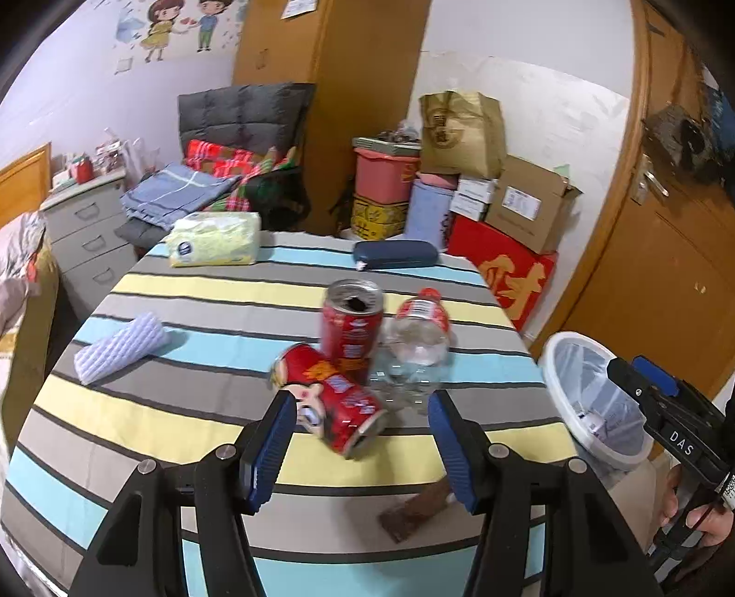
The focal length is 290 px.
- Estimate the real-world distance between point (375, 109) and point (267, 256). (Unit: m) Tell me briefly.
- Around 0.941 m.
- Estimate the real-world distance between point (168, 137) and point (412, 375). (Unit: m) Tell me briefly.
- Around 1.492 m.
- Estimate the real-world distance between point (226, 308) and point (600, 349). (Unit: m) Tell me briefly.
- Around 0.563 m.
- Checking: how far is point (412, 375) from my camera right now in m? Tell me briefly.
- I'd estimate 0.220 m.
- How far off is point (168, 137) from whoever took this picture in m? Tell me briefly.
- Looks like 0.951 m.
